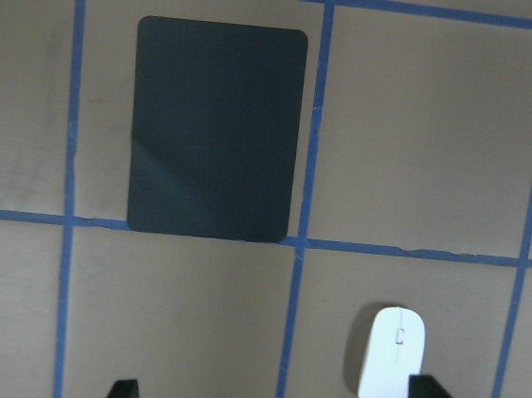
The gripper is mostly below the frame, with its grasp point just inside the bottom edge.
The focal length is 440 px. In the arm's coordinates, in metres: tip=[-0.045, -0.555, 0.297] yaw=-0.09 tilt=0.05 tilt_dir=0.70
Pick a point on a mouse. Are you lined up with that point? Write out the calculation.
Mouse: at (398, 334)
Spot straight below the gripper: (240, 262)
Offset right in the image: about 0.165 m
Offset up in the image: about -0.080 m
Image right, in the arm's axes = (cos(yaw), sin(yaw)) = (cos(-0.09), sin(-0.09)) = (0.996, -0.090)
Image up, in the arm's axes = (-sin(yaw), cos(yaw)) = (0.090, 0.996)
Move = offset right * image right + offset up * image up = 0.165 * (0.996, -0.090) + (-0.080) * (0.090, 0.996) = (0.157, -0.095) m
New position = tip + move = (-0.045, -0.555) + (0.157, -0.095) = (0.112, -0.650) m
Distance to move = sqrt(0.157^2 + (-0.095)^2) = 0.184 m
Lined up (within 0.02 m)? 0.184 >= 0.02, so no
